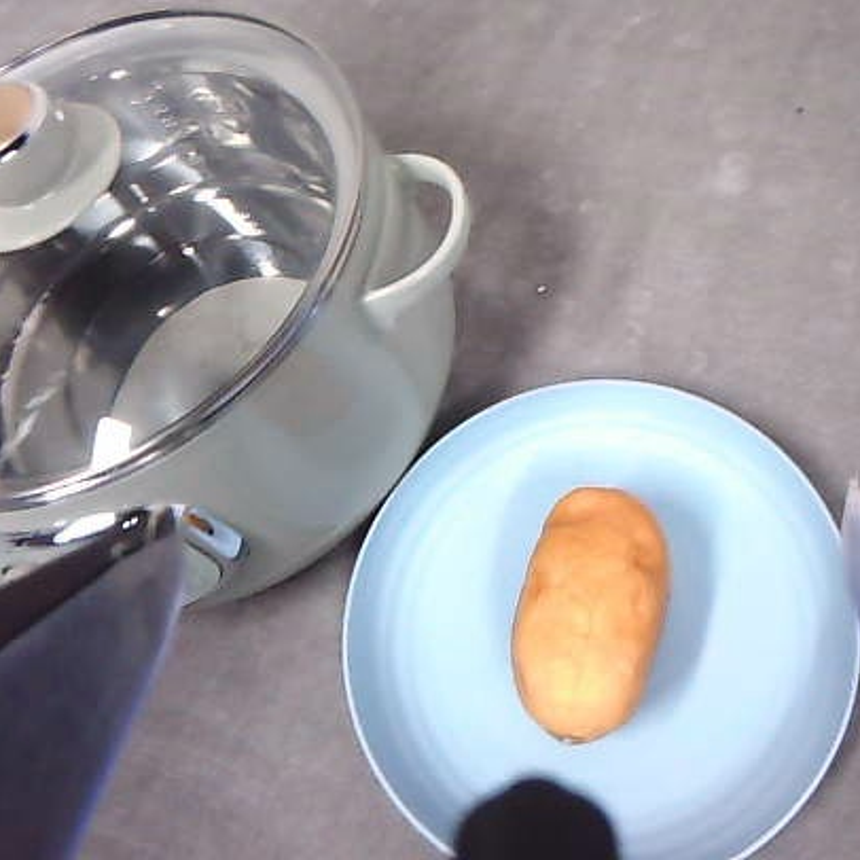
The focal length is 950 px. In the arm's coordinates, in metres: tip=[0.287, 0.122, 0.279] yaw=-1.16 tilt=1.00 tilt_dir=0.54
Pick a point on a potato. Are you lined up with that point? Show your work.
Potato: at (596, 589)
Spot straight below the gripper: (651, 838)
Error right in the image ≈ -0.011 m
Error up in the image ≈ 0.070 m
Image right, in the arm's axes = (cos(yaw), sin(yaw)) = (cos(-1.16), sin(-1.16)) = (0.399, -0.917)
Image up, in the arm's axes = (-sin(yaw), cos(yaw)) = (0.917, 0.399)
Move = error right × image right + error up × image up = -0.011 × (0.399, -0.917) + 0.070 × (0.917, 0.399) = (0.060, 0.038) m
Goal = tip + move = (0.287, 0.122) + (0.060, 0.038) = (0.347, 0.160) m
Length of the move = √(0.060² + 0.038²) = 0.071 m
Lined up (within 0.02 m)? 0.071 ≥ 0.02, so no
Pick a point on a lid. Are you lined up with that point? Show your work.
Lid: at (45, 265)
Spot straight below the gripper: (651, 838)
Error right in the image ≈ -0.268 m
Error up in the image ≈ 0.240 m
Image right, in the arm's axes = (cos(yaw), sin(yaw)) = (cos(-1.16), sin(-1.16)) = (0.399, -0.917)
Image up, in the arm's axes = (-sin(yaw), cos(yaw)) = (0.917, 0.399)
Move = error right × image right + error up × image up = -0.268 × (0.399, -0.917) + 0.240 × (0.917, 0.399) = (0.113, 0.342) m
Goal = tip + move = (0.287, 0.122) + (0.113, 0.342) = (0.400, 0.464) m
Length of the move = √(0.113² + 0.342²) = 0.360 m
Lined up (within 0.02 m)? 0.360 ≥ 0.02, so no
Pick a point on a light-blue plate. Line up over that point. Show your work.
Light-blue plate: at (727, 744)
Spot straight below the gripper: (651, 838)
Error right in the image ≈ 0.030 m
Error up in the image ≈ 0.031 m
Image right, in the arm's axes = (cos(yaw), sin(yaw)) = (cos(-1.16), sin(-1.16)) = (0.399, -0.917)
Image up, in the arm's axes = (-sin(yaw), cos(yaw)) = (0.917, 0.399)
Move = error right × image right + error up × image up = 0.030 × (0.399, -0.917) + 0.031 × (0.917, 0.399) = (0.040, -0.015) m
Goal = tip + move = (0.287, 0.122) + (0.040, -0.015) = (0.327, 0.107) m
Length of the move = √(0.040² + (-0.015)²) = 0.043 m
Already lined up (within 0.02 m)? 0.043 ≥ 0.02, so no
